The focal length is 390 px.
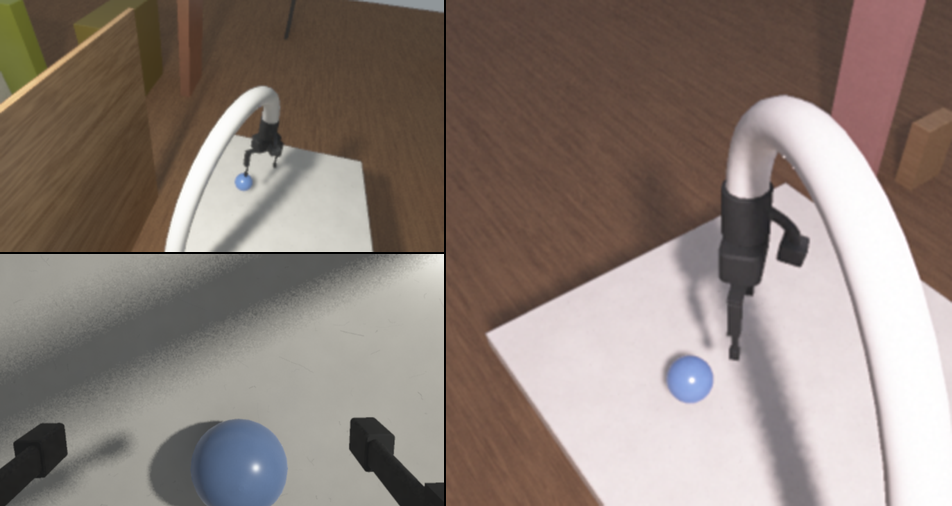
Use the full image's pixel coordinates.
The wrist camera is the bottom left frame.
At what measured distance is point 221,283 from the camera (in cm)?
28.0

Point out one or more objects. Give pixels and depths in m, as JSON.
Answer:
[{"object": "ball", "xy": [238, 468], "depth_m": 0.236}]

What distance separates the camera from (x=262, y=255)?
27.7cm

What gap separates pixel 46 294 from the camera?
28.1 centimetres

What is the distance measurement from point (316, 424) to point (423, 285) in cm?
13.0

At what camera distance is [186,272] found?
0.279 meters

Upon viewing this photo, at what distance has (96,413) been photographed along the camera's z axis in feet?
0.973

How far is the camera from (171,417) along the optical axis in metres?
0.297

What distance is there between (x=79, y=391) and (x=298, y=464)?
0.581ft

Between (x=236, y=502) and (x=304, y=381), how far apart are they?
0.350ft

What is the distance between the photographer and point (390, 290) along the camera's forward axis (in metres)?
0.281

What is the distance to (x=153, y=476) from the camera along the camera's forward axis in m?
0.305

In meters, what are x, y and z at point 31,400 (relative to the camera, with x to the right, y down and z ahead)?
(-0.143, 0.015, 0.295)

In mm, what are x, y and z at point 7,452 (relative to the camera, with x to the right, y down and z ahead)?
(-164, 55, 302)

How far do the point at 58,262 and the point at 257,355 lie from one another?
0.517ft
